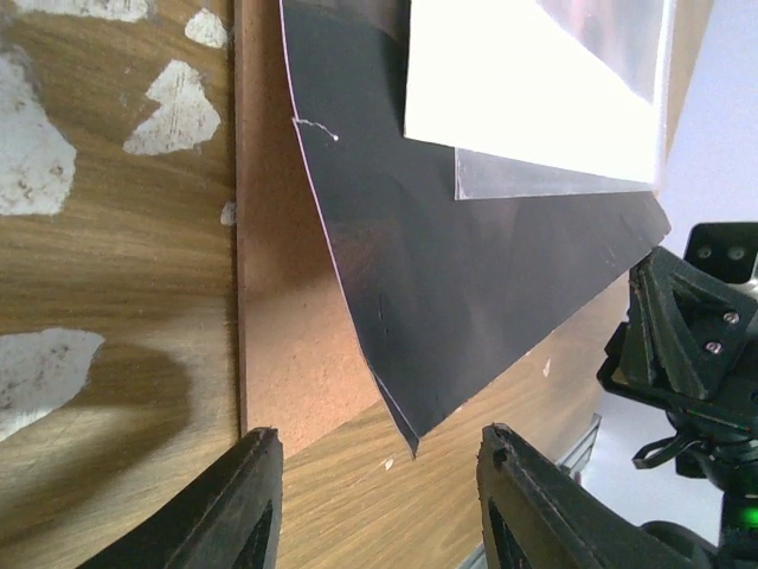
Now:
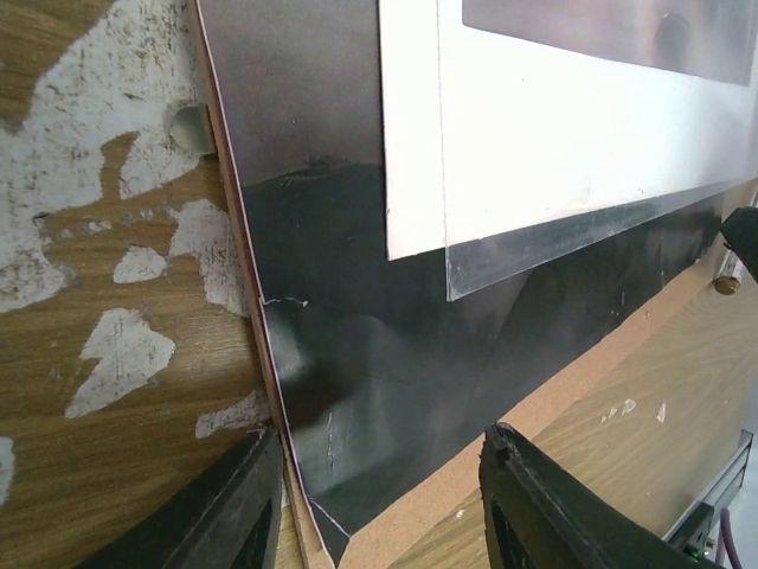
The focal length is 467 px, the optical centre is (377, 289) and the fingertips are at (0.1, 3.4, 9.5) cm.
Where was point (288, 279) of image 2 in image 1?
[320, 105]
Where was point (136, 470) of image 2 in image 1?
[169, 232]
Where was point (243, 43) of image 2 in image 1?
out of view
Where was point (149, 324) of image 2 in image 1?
[205, 91]
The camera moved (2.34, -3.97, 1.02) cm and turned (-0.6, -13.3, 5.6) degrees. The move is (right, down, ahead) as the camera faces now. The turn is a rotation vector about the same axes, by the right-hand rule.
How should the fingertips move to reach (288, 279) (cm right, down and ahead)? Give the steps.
Match in image 1: (320, 105)
Lens distortion: small
With the camera's turn undone = (320, 105) rotated by (0.6, 13.3, -5.6) degrees = (411, 102)
Parallax in y = 102 - 279 = -177 px
Pixels from centre = 102 - 289 = -187 px
Depth = (focal length * move down - pixels from centre * move ahead) / parallax = (467 * (-3.97) - (-187) * 1.02) / (-177) = (-1853.99 - (-190.74)) / (-177) = -1663.25 / (-177) = 9.4 cm
Right of the camera = (x - centre x) * depth / focal length = (288 - 377) * 9.4 / 467 = -1.8 cm
Down from the camera = (y - centre y) * depth / focal length = (279 - 289) * 9.4 / 467 = -0.2 cm
Offset = (right, down, depth) - fingertips = (-1.8, -0.2, 9.4) - (0.1, 3.4, 9.5) = (-1.9, -3.6, -0.1) cm
Would closing now pinch that exact spot? no
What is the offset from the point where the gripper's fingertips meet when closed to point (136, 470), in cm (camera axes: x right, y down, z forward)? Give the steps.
Match in image 1: (169, 232)
Lens distortion: small
With the camera's turn undone = (169, 232) rotated by (0.6, 13.3, -5.6) degrees = (284, 245)
Parallax in y = 245 - 470 = -225 px
Pixels from centre = 245 - 289 = -44 px
Depth = (focal length * move down - pixels from centre * move ahead) / parallax = (467 * (-3.97) - (-44) * 1.02) / (-225) = (-1853.99 - (-44.88)) / (-225) = -1809.11 / (-225) = 8.0 cm
Right of the camera = (x - centre x) * depth / focal length = (136 - 377) * 8.0 / 467 = -4.1 cm
Down from the camera = (y - centre y) * depth / focal length = (470 - 289) * 8.0 / 467 = 3.1 cm
Offset = (right, down, depth) - fingertips = (-4.1, 3.1, 8.0) - (0.1, 3.4, 9.5) = (-4.2, -0.3, -1.5) cm
Would closing now pinch that exact spot? maybe
